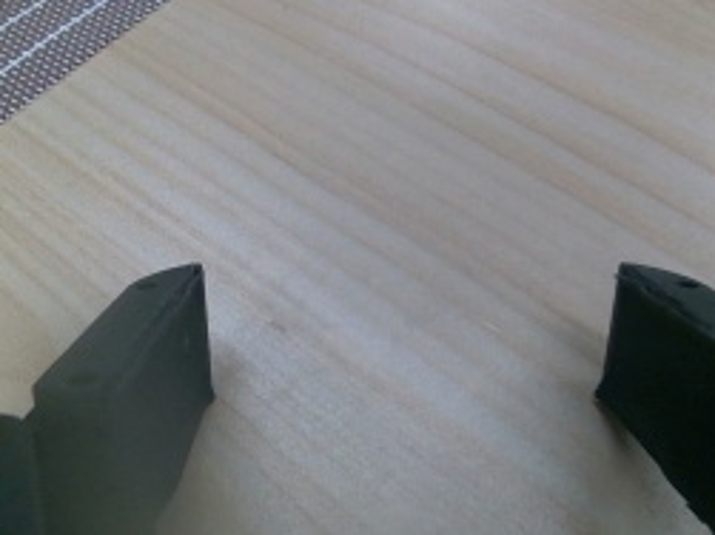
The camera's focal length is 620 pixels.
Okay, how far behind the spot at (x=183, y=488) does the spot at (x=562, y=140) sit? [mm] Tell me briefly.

Something like 36 millimeters.

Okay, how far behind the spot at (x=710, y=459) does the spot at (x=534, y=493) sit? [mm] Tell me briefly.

Something like 25 millimeters.

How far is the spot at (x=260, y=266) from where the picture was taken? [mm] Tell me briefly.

It's roughly 117 millimeters from the lens.

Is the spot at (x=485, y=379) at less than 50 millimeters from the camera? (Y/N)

N

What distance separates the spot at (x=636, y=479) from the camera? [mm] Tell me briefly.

Depth: 98 millimeters.

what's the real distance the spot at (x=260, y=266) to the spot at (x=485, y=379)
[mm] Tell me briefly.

Straight line: 46 millimeters.

